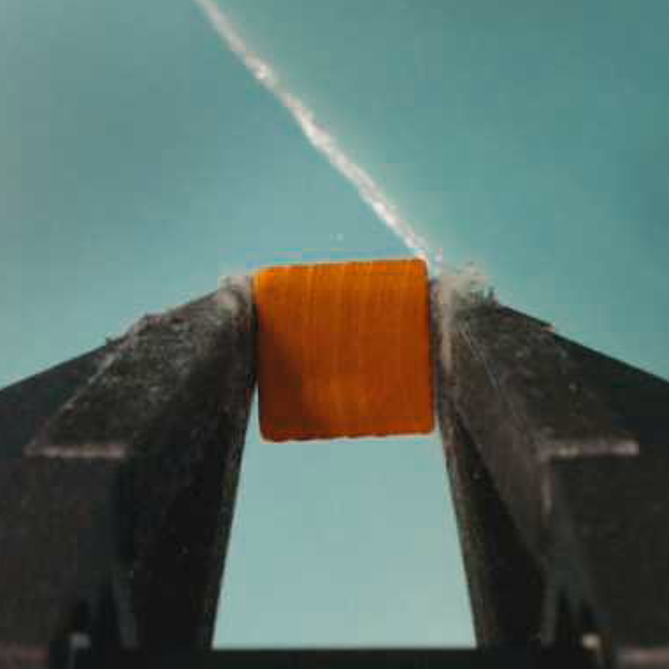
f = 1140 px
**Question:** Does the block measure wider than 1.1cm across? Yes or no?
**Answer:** yes

